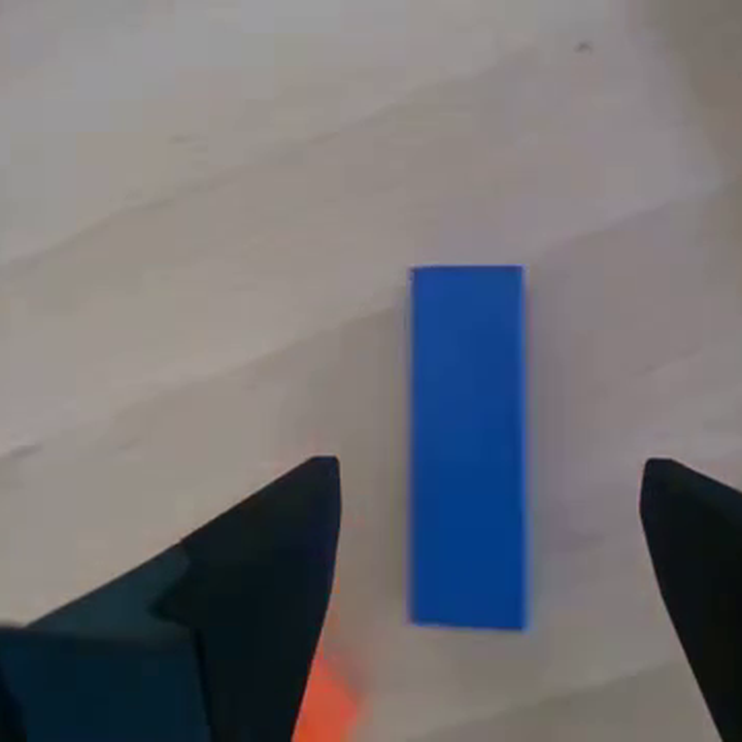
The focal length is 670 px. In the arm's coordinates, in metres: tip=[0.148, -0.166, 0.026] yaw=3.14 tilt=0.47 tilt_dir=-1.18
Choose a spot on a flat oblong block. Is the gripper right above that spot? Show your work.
Flat oblong block: pixel (468, 446)
Spot straight below the gripper: (509, 471)
Offset right in the image ≈ -0.008 m
Offset up in the image ≈ 0.005 m
Image right, in the arm's axes = (cos(yaw), sin(yaw)) = (cos(3.14), sin(3.14)) = (-1.000, 0.002)
Image up, in the arm's axes = (-sin(yaw), cos(yaw)) = (-0.002, -1.000)
Move = offset right × image right + offset up × image up = -0.008 × (-1.000, 0.002) + 0.005 × (-0.002, -1.000) = (0.008, -0.005) m
Target = tip + move = (0.148, -0.166) + (0.008, -0.005) = (0.156, -0.171) m
Length of the move = √(0.008² + (-0.005)²) = 0.009 m
Lined up (within 0.02 m)? 0.009 < 0.02, so yes
